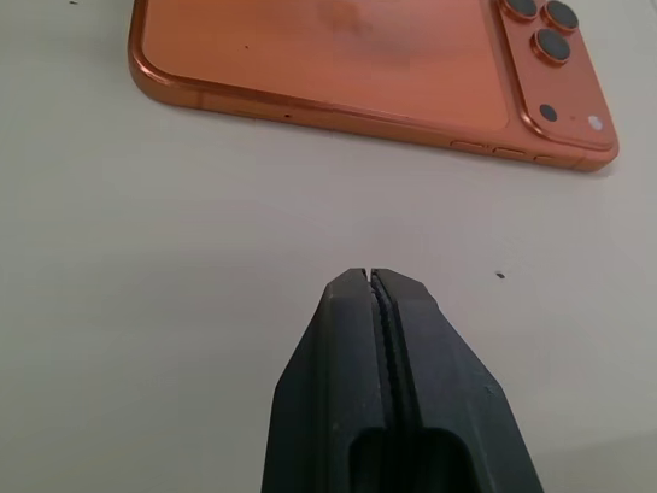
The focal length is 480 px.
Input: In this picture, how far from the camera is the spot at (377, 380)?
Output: 0.064 m
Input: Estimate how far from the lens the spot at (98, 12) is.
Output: 0.135 m
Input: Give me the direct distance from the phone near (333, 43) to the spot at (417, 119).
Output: 0.036 m
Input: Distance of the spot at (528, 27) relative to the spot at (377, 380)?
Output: 0.176 m
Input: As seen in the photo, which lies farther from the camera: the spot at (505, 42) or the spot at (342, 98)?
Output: the spot at (505, 42)
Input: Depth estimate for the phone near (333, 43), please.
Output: 0.151 m
